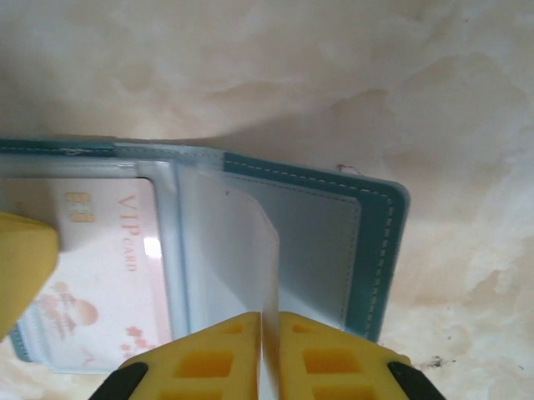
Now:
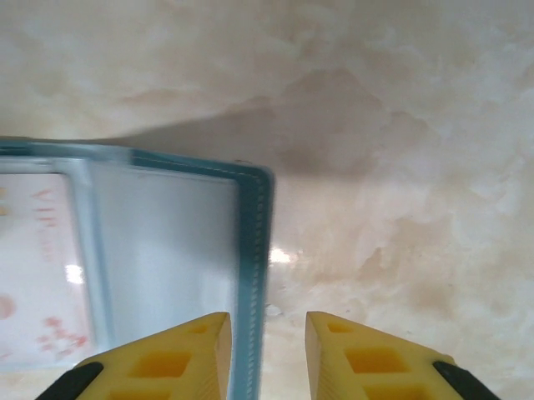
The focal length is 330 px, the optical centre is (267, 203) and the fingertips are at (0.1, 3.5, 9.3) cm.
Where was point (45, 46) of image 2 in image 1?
[134, 34]
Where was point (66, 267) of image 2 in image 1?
[148, 278]
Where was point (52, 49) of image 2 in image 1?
[141, 38]
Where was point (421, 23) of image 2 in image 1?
out of view
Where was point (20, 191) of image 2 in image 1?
[104, 196]
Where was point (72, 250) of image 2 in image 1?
[155, 260]
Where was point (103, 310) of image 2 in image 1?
[185, 324]
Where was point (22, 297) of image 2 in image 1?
[105, 306]
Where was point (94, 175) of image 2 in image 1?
[181, 180]
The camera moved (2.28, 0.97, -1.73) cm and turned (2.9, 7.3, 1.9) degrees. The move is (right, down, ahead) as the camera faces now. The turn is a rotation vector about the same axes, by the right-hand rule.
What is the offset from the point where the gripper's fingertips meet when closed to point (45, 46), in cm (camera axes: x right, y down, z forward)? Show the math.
Same point in image 1: (134, 34)
Lens distortion: small
Without the rotation = (134, 34) rotated by (-2.9, -7.3, -1.9) degrees = (81, 50)
Disparity in x = 81 - 45 = 36 px
Pixels from centre = 81 - 267 = -186 px
Depth = (focal length * move right - pixels from centre * move ahead) / disparity = (330 * 2.28 - (-186) * (-1.73)) / 36 = (752.4 - 321.78) / 36 = 430.62 / 36 = 12.0 cm
Right of the camera ≈ -8.2 cm
Down from the camera ≈ -5.8 cm
From the fingertips = (right, down, depth) - fingertips = (-8.2, -5.8, 12.0) - (0.1, 3.5, 9.3) = (-8.3, -9.3, 2.7) cm
Between the fingers? no
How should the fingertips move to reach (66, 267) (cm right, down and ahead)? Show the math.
Same point in image 1: (148, 278)
Lens distortion: small
Without the rotation = (148, 278) rotated by (-2.9, -7.3, -1.9) degrees = (99, 306)
Disparity in y = 306 - 267 = 39 px
Pixels from centre = 306 - 203 = 103 px
Depth = (focal length * move down - pixels from centre * move ahead) / disparity = (330 * 0.97 - 103 * (-1.73)) / 39 = (320.1 - (-178.19)) / 39 = 498.29 / 39 = 12.8 cm
Right of the camera = (x - centre x) * depth / focal length = (66 - 267) * 12.8 / 330 = -7.8 cm
Down from the camera = (y - centre y) * depth / focal length = (267 - 203) * 12.8 / 330 = 2.5 cm
From the fingertips = (right, down, depth) - fingertips = (-7.8, 2.5, 12.8) - (0.1, 3.5, 9.3) = (-7.9, -1.0, 3.5) cm
Between the fingers? no
